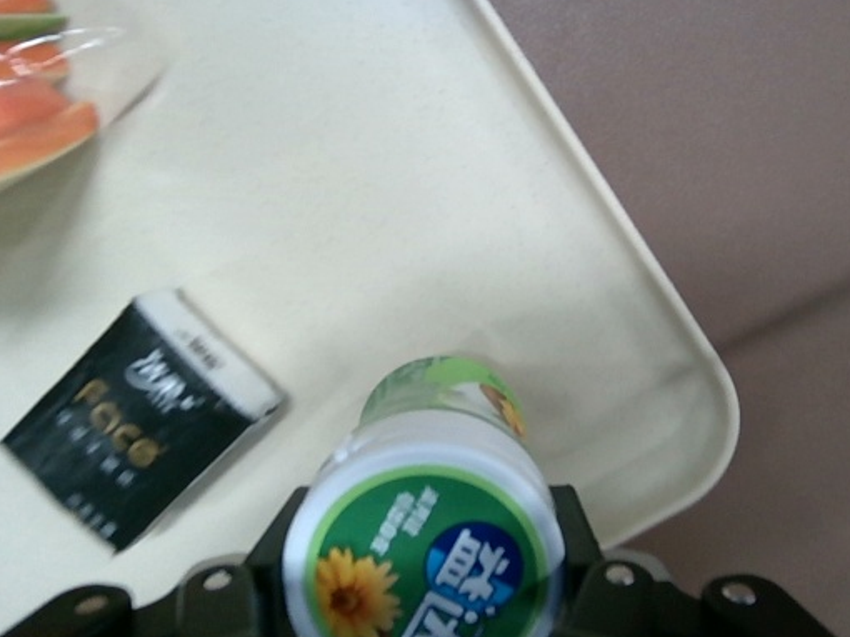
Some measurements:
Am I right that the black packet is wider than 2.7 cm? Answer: yes
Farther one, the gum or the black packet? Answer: the black packet
